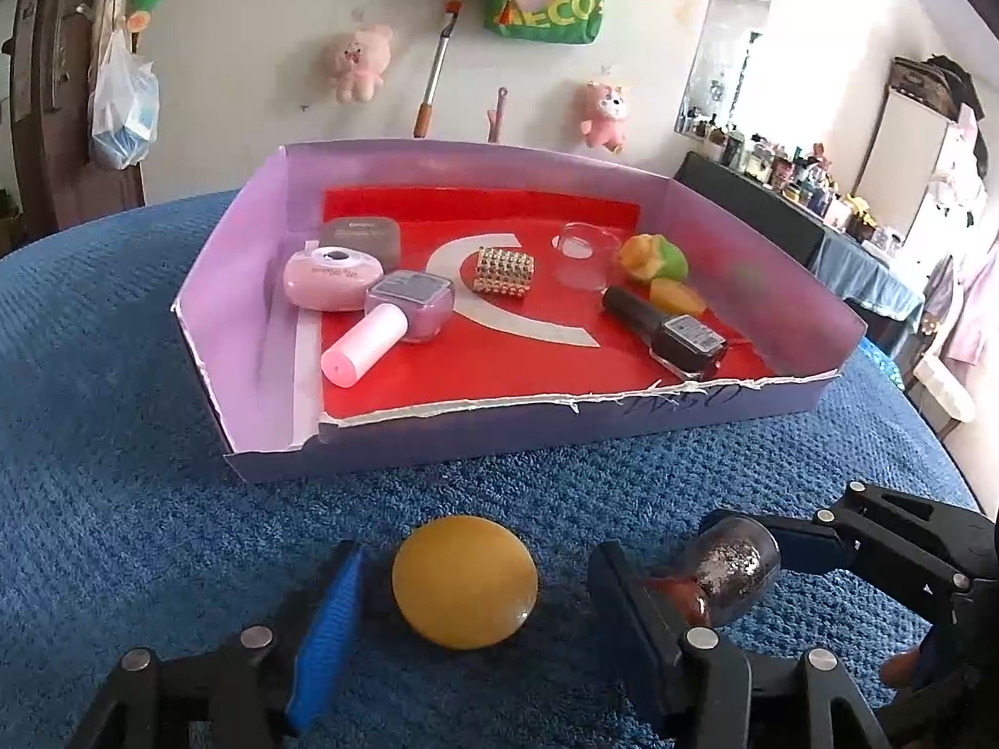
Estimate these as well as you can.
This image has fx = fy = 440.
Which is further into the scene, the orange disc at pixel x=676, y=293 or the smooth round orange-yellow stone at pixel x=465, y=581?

the orange disc

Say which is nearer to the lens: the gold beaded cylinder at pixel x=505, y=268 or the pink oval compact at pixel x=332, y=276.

the pink oval compact

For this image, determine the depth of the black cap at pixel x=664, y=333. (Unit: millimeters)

roughly 205 millimetres

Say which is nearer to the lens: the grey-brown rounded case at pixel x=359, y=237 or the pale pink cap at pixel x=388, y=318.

the pale pink cap

